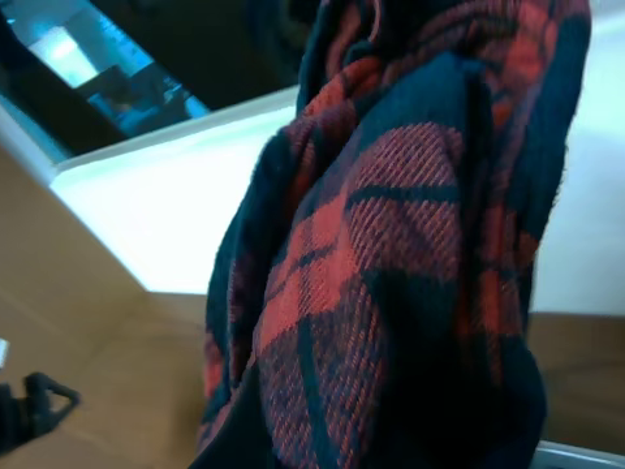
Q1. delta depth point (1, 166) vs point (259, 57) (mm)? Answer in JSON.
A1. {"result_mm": 319}

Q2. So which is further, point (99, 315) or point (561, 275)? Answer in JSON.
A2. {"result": "point (99, 315)"}

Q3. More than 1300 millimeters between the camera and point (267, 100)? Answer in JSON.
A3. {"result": false}

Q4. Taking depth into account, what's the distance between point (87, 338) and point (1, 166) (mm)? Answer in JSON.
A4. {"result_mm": 421}

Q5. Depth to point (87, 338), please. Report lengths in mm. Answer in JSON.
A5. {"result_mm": 993}

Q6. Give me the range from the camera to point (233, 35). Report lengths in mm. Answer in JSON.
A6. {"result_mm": 558}

